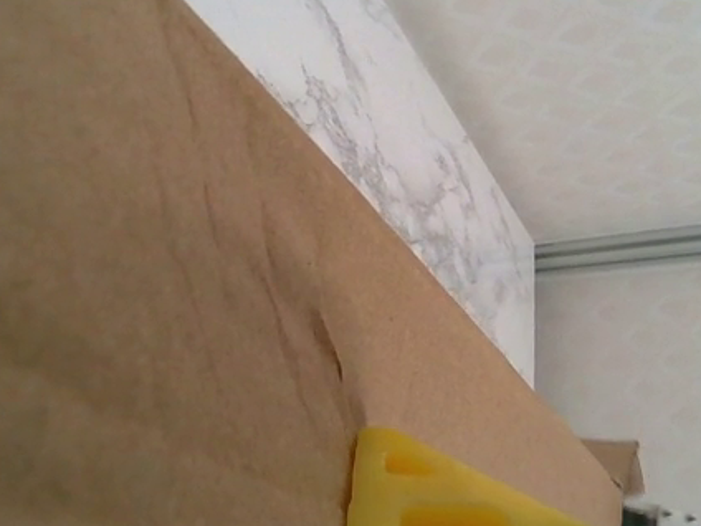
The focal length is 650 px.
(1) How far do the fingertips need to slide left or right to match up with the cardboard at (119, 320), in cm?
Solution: 2.1 cm to the left, roughly.
